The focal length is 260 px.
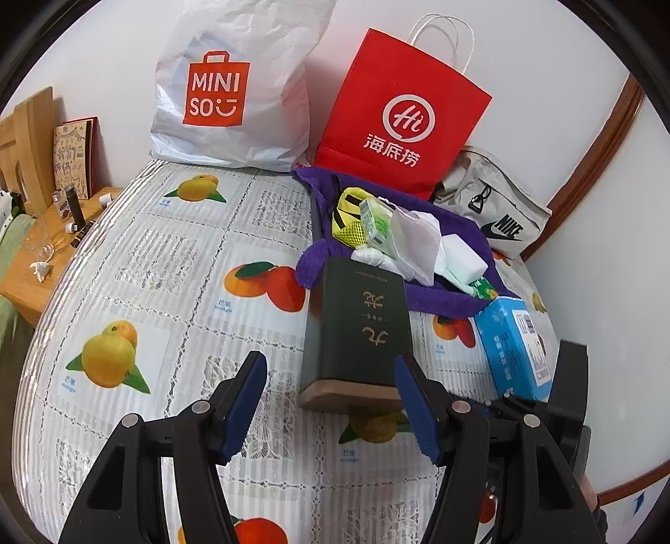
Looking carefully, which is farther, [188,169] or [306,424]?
[188,169]

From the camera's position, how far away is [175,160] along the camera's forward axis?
1.004ft

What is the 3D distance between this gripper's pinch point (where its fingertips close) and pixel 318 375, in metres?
0.036

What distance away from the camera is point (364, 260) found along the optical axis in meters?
0.295

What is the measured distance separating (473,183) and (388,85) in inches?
10.42

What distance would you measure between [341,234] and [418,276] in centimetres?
10.3

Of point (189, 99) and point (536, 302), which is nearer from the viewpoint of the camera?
point (189, 99)

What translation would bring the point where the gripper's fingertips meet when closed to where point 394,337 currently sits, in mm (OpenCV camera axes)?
(49, 1, 62)

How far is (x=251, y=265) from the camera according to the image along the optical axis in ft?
0.851

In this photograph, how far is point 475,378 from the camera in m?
0.282

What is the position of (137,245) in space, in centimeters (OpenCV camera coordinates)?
(-20.9, -5.0, 21.9)

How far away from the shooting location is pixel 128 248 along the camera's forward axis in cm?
21.2

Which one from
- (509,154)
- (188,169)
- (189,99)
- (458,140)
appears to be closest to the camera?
(189,99)

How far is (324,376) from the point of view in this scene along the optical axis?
0.518ft

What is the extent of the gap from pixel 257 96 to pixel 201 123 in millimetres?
82

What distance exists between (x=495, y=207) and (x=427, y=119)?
0.239m

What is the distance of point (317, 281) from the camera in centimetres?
23.6

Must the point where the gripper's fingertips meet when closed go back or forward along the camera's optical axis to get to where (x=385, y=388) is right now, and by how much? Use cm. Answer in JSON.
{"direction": "forward", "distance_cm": 3.5}

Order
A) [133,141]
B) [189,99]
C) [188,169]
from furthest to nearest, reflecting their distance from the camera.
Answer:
[133,141] > [188,169] > [189,99]

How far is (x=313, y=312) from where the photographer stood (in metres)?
0.222

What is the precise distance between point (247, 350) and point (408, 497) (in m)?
0.203

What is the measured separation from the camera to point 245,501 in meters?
0.135

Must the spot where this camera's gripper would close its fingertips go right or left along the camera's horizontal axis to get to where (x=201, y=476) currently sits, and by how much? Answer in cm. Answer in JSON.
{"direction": "left", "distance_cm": 3.2}

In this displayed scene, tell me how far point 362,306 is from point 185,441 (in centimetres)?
16.0

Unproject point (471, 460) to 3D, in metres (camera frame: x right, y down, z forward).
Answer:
(0.038, 0.045, 0.050)

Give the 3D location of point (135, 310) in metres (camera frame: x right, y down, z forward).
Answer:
(-0.177, 0.018, 0.184)

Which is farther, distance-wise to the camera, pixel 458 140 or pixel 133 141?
pixel 133 141
